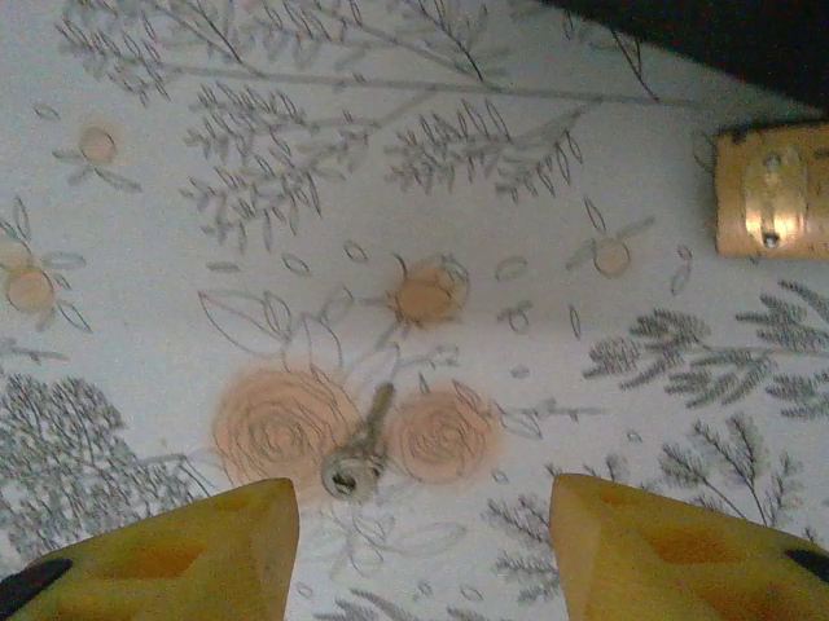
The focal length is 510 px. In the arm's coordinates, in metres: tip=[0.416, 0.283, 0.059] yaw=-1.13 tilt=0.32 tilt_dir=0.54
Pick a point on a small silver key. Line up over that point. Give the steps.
Small silver key: at (356, 459)
Going straight down, the gripper lands at: (427, 423)
Error right in the image ≈ -0.019 m
Error up in the image ≈ -0.010 m
Image right, in the arm's axes = (cos(yaw), sin(yaw)) = (cos(-1.13), sin(-1.13)) = (0.427, -0.904)
Image up, in the arm's axes = (-sin(yaw), cos(yaw)) = (0.904, 0.427)
Move = error right · image right + error up · image up = -0.019 · (0.427, -0.904) + (-0.010) · (0.904, 0.427) = (-0.017, 0.013) m
Target = tip + move = (0.416, 0.283) + (-0.017, 0.013) = (0.399, 0.296) m
Distance to move = √((-0.017)² + 0.013²) = 0.021 m
Lined up before the move (within 0.02 m)? 0.021 ≥ 0.02, so no
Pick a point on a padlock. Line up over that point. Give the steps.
Padlock: at (773, 190)
Going straight down, the gripper lands at: (427, 423)
Error right in the image ≈ 0.075 m
Error up in the image ≈ 0.058 m
Image right, in the arm's axes = (cos(yaw), sin(yaw)) = (cos(-1.13), sin(-1.13)) = (0.427, -0.904)
Image up, in the arm's axes = (-sin(yaw), cos(yaw)) = (0.904, 0.427)
Move = error right · image right + error up · image up = 0.075 · (0.427, -0.904) + 0.058 · (0.904, 0.427) = (0.084, -0.043) m
Target = tip + move = (0.416, 0.283) + (0.084, -0.043) = (0.500, 0.240) m
Distance to move = √(0.084² + (-0.043)²) = 0.094 m
Lined up before the move (within 0.02 m)? 0.094 ≥ 0.02, so no
